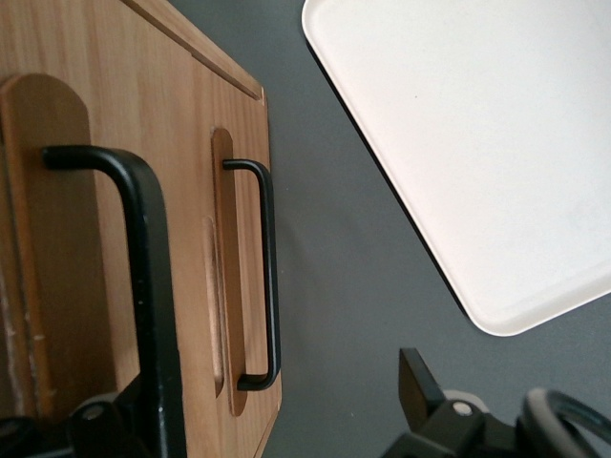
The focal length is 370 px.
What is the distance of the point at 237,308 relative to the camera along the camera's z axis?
26.9 cm

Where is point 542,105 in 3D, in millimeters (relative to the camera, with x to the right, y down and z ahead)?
(210, -112, 330)

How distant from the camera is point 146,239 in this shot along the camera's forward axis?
0.354 ft

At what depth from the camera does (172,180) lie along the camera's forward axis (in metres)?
0.188

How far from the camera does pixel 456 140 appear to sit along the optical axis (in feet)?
1.133

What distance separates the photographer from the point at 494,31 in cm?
32.8

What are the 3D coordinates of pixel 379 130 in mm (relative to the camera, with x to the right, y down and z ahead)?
(67, -96, 354)

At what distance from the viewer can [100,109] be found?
137 millimetres

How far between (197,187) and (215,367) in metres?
0.116

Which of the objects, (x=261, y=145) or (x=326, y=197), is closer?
(x=261, y=145)

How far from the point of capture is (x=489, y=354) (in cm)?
36.9

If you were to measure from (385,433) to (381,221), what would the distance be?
0.767 feet

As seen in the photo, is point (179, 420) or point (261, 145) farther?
point (261, 145)

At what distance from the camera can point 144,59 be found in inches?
6.56

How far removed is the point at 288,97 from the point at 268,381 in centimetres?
26.1

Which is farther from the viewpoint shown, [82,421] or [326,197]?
[326,197]

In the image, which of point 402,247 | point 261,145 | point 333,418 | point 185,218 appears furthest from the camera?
point 333,418

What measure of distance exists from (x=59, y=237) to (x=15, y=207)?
0.050 feet

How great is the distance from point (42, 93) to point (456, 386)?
1.346ft

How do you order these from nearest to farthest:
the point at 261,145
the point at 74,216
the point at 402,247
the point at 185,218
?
1. the point at 74,216
2. the point at 185,218
3. the point at 261,145
4. the point at 402,247

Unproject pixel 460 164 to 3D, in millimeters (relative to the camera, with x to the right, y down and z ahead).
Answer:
(142, -61, 347)

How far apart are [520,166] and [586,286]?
13.0cm

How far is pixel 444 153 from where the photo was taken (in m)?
0.348
